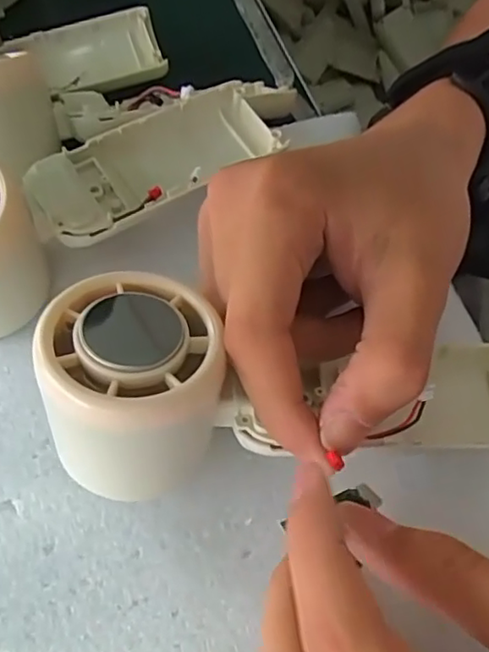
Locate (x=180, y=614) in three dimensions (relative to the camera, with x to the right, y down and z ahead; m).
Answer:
(-0.021, 0.093, 0.183)

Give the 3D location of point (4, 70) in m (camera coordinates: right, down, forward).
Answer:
(-0.094, -0.098, 0.241)

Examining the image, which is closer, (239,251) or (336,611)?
(336,611)

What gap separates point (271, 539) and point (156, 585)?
4.1cm

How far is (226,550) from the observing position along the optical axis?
194 millimetres

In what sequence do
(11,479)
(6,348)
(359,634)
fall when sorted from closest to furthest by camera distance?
1. (359,634)
2. (11,479)
3. (6,348)

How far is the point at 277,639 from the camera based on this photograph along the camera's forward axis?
0.14 m

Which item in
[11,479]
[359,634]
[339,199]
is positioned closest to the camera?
[359,634]

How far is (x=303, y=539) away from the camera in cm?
13.9

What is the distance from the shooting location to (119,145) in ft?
0.85

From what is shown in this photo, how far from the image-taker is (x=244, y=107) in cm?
27.6

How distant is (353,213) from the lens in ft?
0.59

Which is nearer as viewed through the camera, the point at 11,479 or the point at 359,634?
the point at 359,634

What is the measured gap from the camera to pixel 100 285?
18.3cm

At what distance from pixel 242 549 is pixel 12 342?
121mm

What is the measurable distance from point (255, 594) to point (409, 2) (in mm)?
736

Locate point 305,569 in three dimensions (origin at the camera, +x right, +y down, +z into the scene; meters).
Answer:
(0.014, 0.056, 0.133)

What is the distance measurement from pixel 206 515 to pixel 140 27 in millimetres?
249

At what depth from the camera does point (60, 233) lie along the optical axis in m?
0.23

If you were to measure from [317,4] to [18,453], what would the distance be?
2.283 feet

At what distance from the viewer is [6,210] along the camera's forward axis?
0.20m

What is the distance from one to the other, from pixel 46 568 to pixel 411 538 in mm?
118
